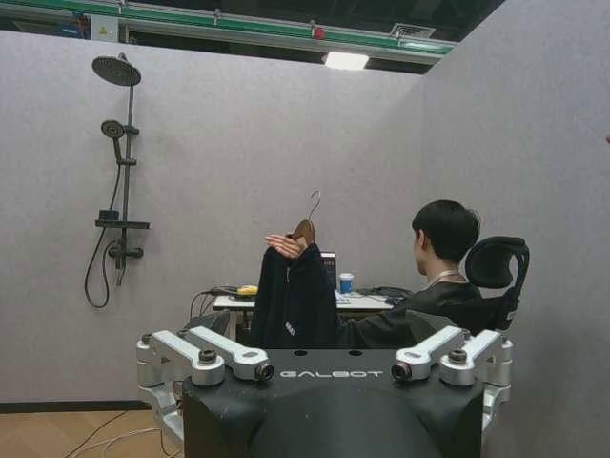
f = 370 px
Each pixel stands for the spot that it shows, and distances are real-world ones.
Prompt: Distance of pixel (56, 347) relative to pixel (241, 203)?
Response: Straight line: 136.3 cm.

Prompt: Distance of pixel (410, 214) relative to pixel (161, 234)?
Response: Straight line: 154.8 cm.

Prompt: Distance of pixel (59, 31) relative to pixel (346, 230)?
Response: Straight line: 362.6 cm.

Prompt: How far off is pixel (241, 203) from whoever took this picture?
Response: I'd say 228.5 cm.

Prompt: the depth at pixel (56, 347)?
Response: Pixel (56, 347) sits about 215.3 cm away.

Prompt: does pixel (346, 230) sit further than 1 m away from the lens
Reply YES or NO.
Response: YES

